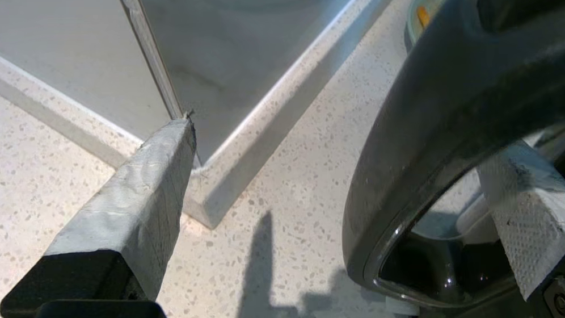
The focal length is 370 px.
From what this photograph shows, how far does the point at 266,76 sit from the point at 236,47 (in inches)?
2.12

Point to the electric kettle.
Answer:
[475,79]

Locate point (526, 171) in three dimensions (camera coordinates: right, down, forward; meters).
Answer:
(0.068, 0.003, 0.098)

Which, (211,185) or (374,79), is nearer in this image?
(211,185)

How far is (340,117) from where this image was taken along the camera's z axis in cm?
32.0

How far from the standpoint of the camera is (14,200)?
278 mm

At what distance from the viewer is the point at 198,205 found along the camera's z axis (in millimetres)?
237

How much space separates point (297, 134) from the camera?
12.20 inches

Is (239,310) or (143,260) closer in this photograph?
(143,260)

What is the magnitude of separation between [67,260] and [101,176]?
0.228 meters

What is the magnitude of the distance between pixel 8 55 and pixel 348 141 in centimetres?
26.9

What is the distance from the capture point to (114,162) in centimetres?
27.8

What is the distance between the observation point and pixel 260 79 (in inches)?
10.10

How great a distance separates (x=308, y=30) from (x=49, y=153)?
229mm

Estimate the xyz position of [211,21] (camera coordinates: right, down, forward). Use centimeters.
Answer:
(-3.5, -6.7, 18.1)

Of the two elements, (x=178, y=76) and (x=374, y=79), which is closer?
(x=178, y=76)

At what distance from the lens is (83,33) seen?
179mm

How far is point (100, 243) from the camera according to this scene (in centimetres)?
8.5
